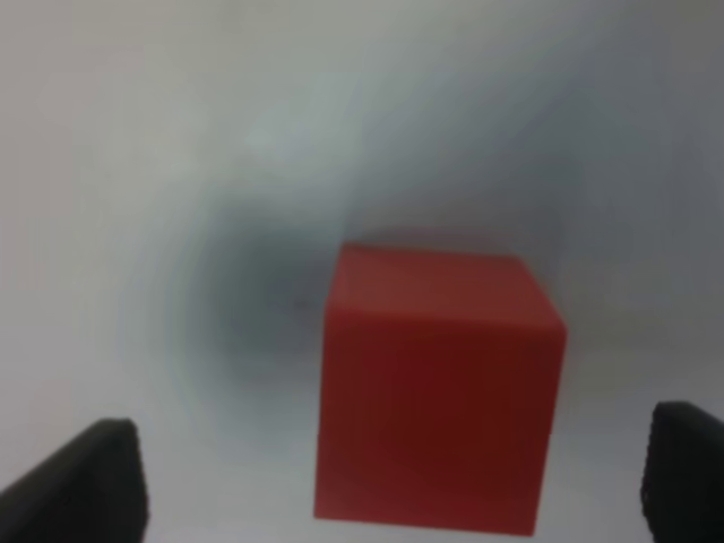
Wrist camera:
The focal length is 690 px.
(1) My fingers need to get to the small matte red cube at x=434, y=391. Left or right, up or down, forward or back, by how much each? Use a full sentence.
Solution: Reaching the small matte red cube at x=434, y=391 means the fingers travel 0.009m right, 0.010m up and 0.000m forward.
